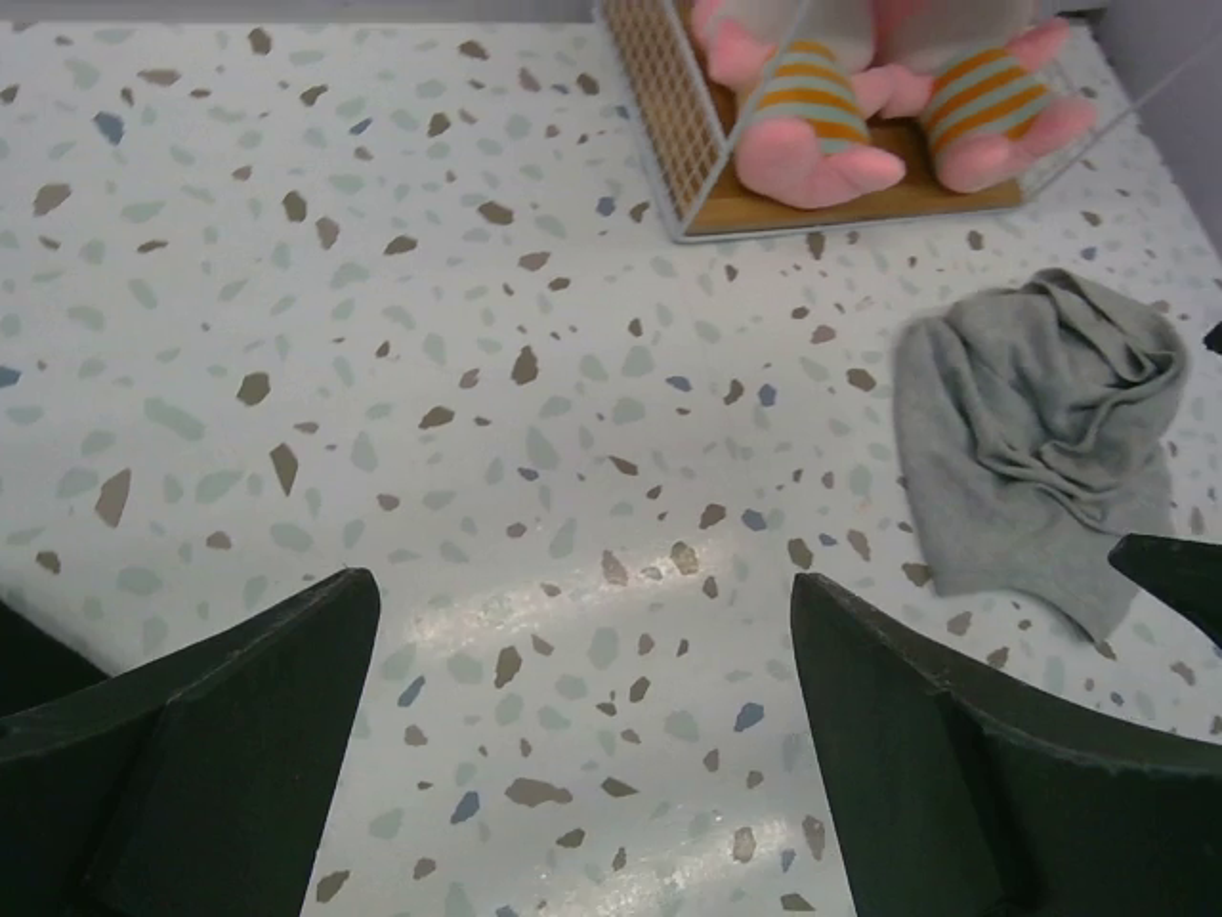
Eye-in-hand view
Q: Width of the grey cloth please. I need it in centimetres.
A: ~18.1 centimetres.
